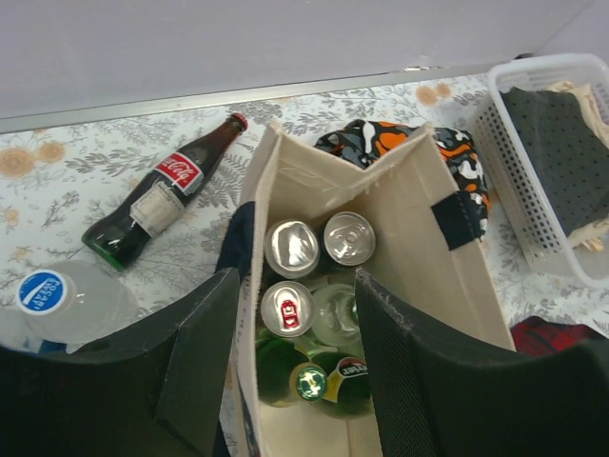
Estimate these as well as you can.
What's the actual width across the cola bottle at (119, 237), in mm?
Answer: My estimate is 55 millimeters.
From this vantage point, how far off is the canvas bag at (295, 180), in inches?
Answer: 11.7 inches, roughly.
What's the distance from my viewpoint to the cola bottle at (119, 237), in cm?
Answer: 40.1 centimeters or so.
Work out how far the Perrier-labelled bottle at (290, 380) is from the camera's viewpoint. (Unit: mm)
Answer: The Perrier-labelled bottle at (290, 380) sits about 285 millimeters away.
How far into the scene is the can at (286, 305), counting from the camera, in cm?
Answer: Roughly 34.4 centimeters.
